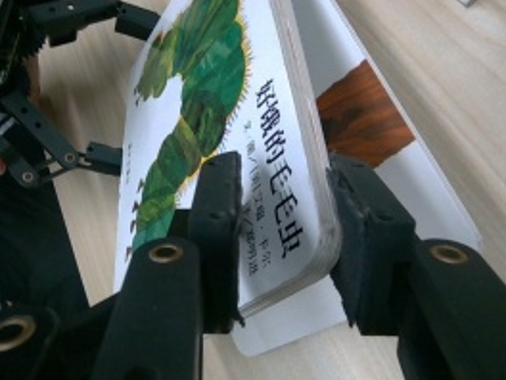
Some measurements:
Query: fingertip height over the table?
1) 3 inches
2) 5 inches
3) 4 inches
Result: 3
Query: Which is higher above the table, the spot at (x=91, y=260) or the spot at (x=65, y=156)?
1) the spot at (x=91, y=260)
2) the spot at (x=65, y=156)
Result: 2
